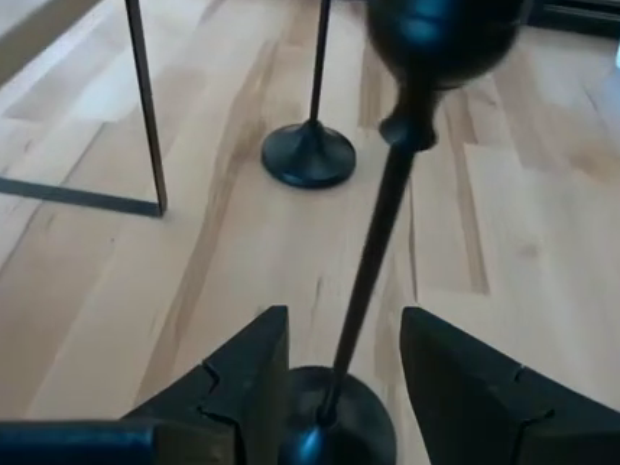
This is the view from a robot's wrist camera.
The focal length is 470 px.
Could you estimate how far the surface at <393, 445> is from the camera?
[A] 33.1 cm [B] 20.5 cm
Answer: [B] 20.5 cm
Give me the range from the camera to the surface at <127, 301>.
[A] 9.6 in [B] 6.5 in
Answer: [A] 9.6 in
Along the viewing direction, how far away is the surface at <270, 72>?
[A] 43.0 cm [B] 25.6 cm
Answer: [A] 43.0 cm
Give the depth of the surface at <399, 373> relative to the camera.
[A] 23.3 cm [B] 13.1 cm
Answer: [A] 23.3 cm
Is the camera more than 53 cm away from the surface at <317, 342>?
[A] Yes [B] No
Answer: [B] No
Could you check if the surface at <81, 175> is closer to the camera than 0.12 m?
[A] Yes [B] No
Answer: [B] No
